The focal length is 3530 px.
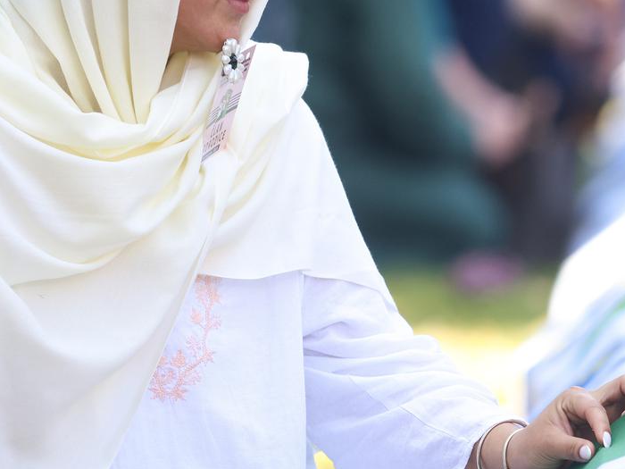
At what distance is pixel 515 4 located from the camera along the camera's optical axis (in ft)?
45.0

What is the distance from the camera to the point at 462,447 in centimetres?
473

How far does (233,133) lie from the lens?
4777 mm

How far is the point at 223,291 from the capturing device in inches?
187

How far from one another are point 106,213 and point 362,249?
2.07 feet

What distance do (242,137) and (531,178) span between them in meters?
7.82

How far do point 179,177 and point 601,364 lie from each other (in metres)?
1.51

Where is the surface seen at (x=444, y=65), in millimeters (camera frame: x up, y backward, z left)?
(608, -12722, -474)

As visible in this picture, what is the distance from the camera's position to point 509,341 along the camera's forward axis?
9.89 m

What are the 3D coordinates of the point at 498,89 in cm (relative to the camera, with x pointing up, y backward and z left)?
(56, -1367, -72)

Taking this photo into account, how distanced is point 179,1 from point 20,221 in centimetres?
39

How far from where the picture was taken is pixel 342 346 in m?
4.90

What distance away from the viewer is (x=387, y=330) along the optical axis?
16.4 feet

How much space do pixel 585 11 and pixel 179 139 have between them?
30.5 feet

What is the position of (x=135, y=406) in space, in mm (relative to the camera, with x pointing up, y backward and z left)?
(-216, -4463, 223)

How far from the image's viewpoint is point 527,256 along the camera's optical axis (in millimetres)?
12316

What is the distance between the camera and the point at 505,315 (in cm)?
1059

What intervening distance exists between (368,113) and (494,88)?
141 centimetres
